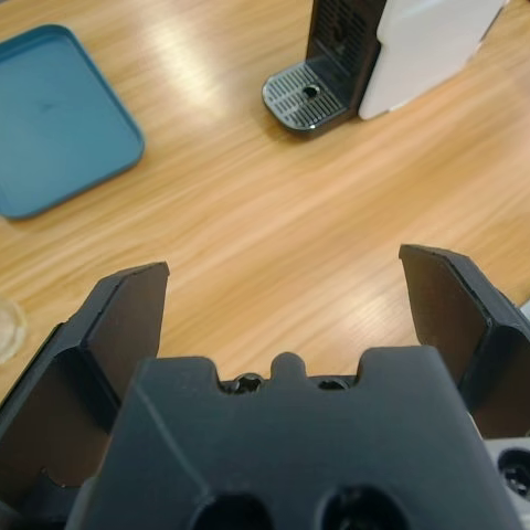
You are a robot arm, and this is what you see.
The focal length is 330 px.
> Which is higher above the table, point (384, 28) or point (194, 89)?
Point (384, 28)
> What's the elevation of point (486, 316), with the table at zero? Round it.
25 cm
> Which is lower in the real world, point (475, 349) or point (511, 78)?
Point (511, 78)
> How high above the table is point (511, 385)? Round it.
24 cm
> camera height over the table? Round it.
32 cm
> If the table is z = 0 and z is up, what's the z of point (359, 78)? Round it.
6 cm
